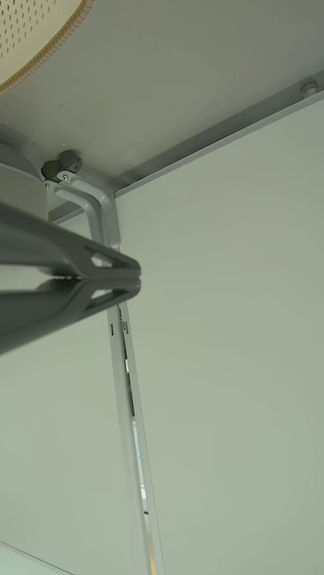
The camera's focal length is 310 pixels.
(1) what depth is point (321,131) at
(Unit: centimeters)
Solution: Approx. 63.4 centimetres
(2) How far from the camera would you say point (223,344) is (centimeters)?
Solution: Approx. 73.8 centimetres
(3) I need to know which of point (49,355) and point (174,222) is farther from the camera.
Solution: Point (49,355)
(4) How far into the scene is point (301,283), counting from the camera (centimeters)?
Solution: Approx. 65.1 centimetres
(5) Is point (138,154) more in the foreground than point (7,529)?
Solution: Yes
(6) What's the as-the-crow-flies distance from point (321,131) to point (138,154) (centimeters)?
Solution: Approx. 46.5 centimetres
